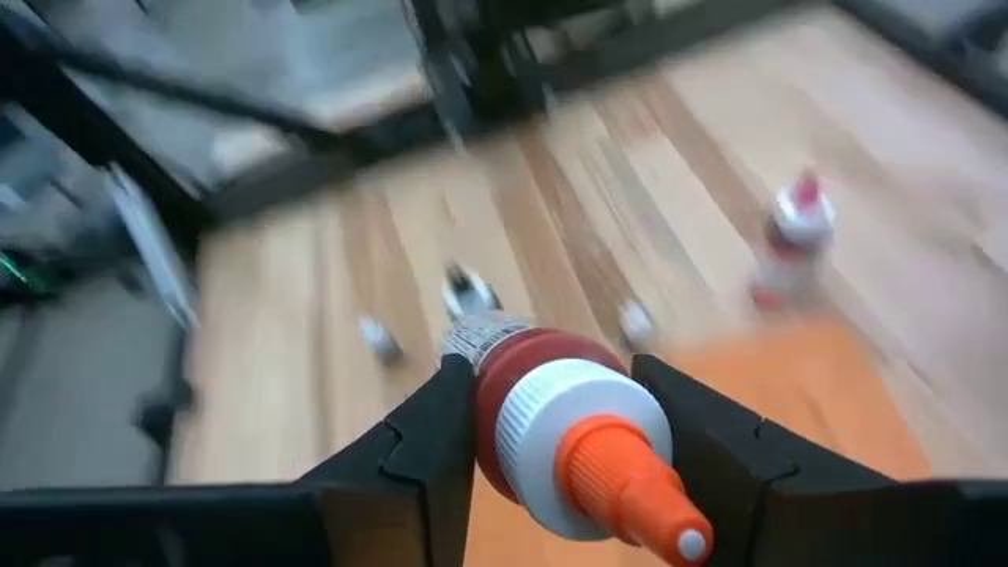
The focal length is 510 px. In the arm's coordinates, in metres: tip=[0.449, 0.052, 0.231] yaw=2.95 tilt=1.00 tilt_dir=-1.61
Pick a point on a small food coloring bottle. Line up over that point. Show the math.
Small food coloring bottle: at (570, 438)
Going straight down, the gripper lands at: (555, 373)
Offset right in the image: about 0.004 m
Offset up in the image: about -0.022 m
Image right, in the arm's axes = (cos(yaw), sin(yaw)) = (cos(2.95), sin(2.95)) = (-0.982, 0.190)
Image up, in the arm's axes = (-sin(yaw), cos(yaw)) = (-0.190, -0.982)
Move = offset right * image right + offset up * image up = 0.004 * (-0.982, 0.190) + (-0.022) * (-0.190, -0.982) = (0.000, 0.022) m
Target = tip + move = (0.449, 0.052) + (0.000, 0.022) = (0.449, 0.074) m
Distance to move = sqrt(0.000^2 + 0.022^2) = 0.022 m
Lined up to begin with (within 0.02 m)? 0.022 >= 0.02, so no
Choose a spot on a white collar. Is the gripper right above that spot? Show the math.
White collar: at (503, 413)
Going straight down, the gripper lands at: (555, 373)
Offset right in the image: about -0.007 m
Offset up in the image: about -0.015 m
Image right, in the arm's axes = (cos(yaw), sin(yaw)) = (cos(2.95), sin(2.95)) = (-0.982, 0.190)
Image up, in the arm's axes = (-sin(yaw), cos(yaw)) = (-0.190, -0.982)
Move = offset right * image right + offset up * image up = -0.007 * (-0.982, 0.190) + (-0.015) * (-0.190, -0.982) = (0.010, 0.013) m
Target = tip + move = (0.449, 0.052) + (0.010, 0.013) = (0.459, 0.065) m
Distance to move = sqrt(0.010^2 + 0.013^2) = 0.016 m
Lined up (within 0.02 m)? 0.016 < 0.02, so yes
